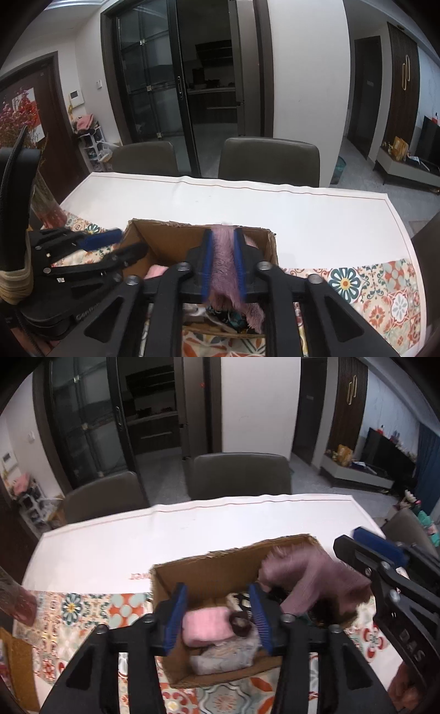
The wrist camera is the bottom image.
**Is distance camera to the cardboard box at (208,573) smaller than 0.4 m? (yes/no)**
yes

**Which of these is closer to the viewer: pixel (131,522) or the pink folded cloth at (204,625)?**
pink folded cloth at (204,625)

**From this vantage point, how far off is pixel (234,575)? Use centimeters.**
26.2

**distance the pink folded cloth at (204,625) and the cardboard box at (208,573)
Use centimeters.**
7.8

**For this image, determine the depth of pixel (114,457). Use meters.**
1.136

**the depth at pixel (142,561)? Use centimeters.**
39.1

